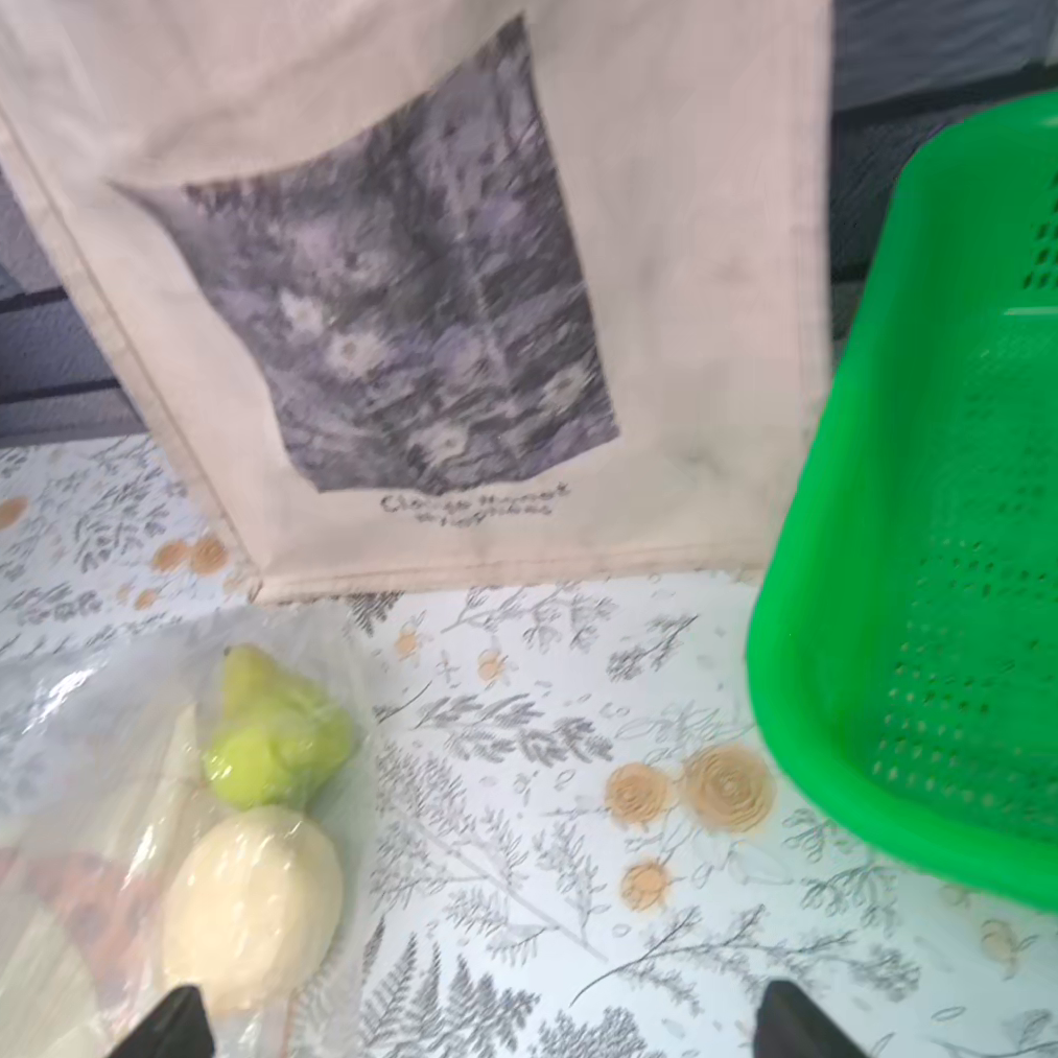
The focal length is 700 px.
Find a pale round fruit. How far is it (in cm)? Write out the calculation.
Location: (257, 888)
Endpoints: (182, 865), (323, 958)
Size in pixels = √((323 − 182)² + (958 − 865)²) = 169 px
Real size ≈ 7.7 cm
Depth = focal length × real size / size in pixels = 700 × 7.7 / 169 = 31.9 cm
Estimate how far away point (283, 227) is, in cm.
24.6
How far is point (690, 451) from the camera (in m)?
0.35
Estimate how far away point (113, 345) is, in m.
0.36
